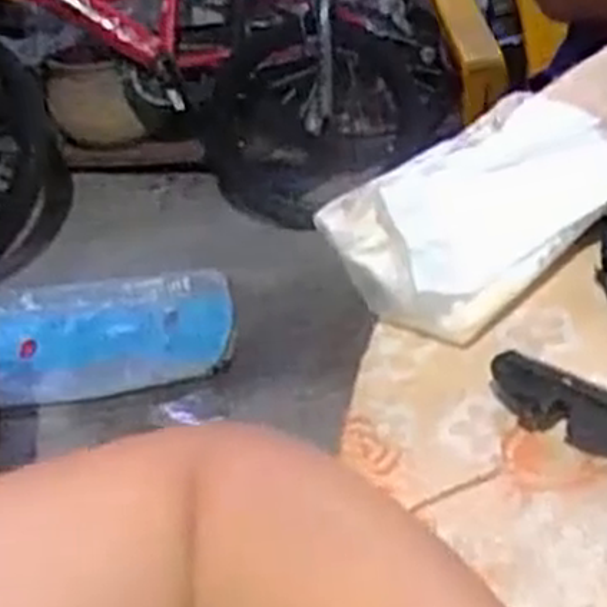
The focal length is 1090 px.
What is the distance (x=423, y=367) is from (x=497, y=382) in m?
0.04

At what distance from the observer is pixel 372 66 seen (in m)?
1.93

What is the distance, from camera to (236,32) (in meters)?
1.92

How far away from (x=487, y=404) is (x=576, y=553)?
7.9 centimetres

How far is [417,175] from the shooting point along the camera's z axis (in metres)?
0.49

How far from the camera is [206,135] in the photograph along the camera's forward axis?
1968mm

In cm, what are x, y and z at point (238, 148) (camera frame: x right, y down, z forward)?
(-11.6, -27.8, 196.2)

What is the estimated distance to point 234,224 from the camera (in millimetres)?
1967

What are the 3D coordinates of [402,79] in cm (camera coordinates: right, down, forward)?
(17.8, -40.5, 194.3)

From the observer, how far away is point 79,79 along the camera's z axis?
194.7 cm

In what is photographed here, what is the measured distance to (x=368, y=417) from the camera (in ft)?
1.47

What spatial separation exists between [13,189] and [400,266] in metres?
1.58

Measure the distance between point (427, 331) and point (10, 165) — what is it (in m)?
1.57

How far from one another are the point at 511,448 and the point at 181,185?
1668mm

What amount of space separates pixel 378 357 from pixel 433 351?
0.92 inches

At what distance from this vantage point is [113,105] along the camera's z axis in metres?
1.97

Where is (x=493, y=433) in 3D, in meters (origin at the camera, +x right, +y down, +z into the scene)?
(0.074, 0.050, 0.429)

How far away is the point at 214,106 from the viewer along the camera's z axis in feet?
6.32
